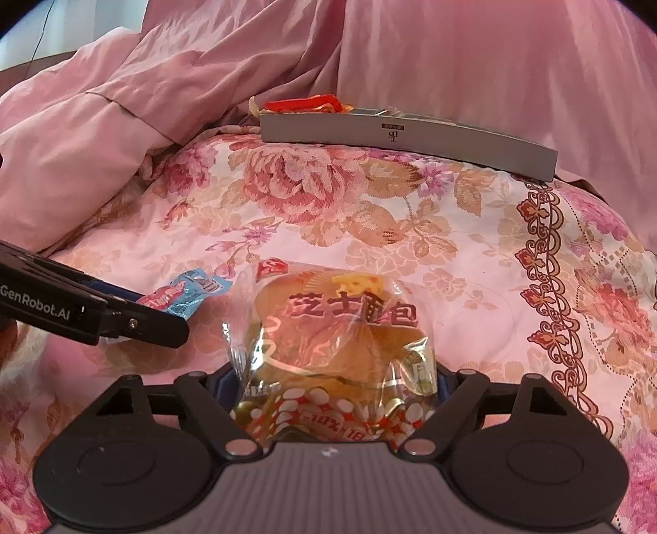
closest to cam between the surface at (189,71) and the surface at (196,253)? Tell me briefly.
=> The surface at (196,253), I think.
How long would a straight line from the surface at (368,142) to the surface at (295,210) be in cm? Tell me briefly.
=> 10.6 cm
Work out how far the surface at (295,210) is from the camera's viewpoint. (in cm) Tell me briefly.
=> Maybe 29.8 cm.
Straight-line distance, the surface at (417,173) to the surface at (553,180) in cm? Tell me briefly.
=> I'd say 17.3 cm.
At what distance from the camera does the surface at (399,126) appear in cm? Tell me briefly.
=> I'd estimate 26.9 cm.
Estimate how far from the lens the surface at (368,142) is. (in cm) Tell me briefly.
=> That's 29.2 cm.
